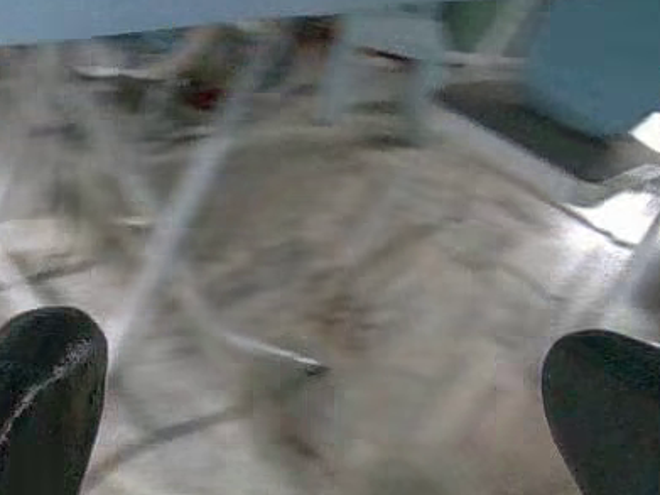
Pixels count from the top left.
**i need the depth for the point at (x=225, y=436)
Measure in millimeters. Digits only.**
1009

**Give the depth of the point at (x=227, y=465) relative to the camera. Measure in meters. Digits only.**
0.97

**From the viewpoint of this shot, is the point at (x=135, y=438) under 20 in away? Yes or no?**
no

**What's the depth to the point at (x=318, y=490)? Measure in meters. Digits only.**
0.98

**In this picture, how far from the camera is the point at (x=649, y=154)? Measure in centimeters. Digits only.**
124

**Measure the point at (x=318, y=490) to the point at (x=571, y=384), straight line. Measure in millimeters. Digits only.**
941

